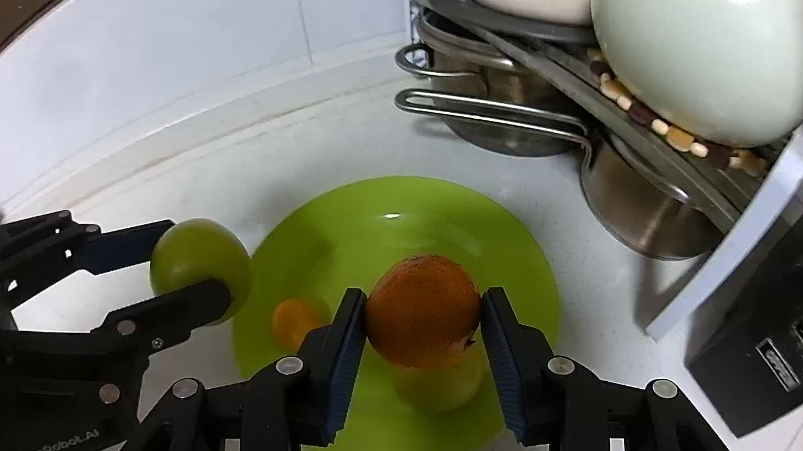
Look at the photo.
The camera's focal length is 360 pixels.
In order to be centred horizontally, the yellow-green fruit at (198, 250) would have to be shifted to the right.
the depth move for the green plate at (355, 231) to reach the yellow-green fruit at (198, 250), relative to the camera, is closer
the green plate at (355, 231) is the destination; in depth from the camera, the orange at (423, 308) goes farther
